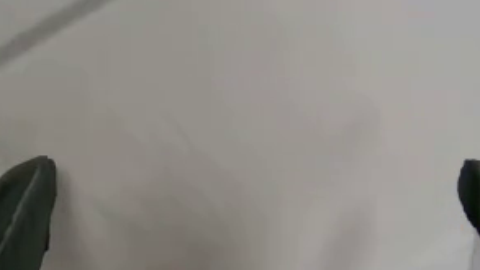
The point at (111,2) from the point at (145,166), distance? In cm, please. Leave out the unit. 5.7
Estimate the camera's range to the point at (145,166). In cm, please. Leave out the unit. 18.3
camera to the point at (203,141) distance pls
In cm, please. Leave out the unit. 19.1
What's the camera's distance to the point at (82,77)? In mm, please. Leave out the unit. 157
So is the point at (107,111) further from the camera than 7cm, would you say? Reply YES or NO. YES
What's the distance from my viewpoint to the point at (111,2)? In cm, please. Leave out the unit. 15.2
